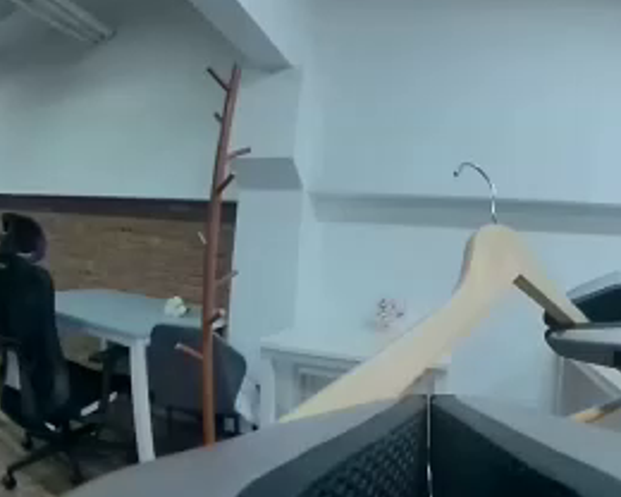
the surface at (x=397, y=216) to the coat rack at (x=213, y=242) straight line = 110 centimetres
far object the coat rack at (x=213, y=242) vs the surface at (x=314, y=75) = The surface at (x=314, y=75)
farther of the surface at (x=287, y=371) and the surface at (x=266, y=80) = The surface at (x=266, y=80)
the surface at (x=373, y=173) depth (from camera) = 188 centimetres
measured depth of the surface at (x=397, y=216) = 191 centimetres
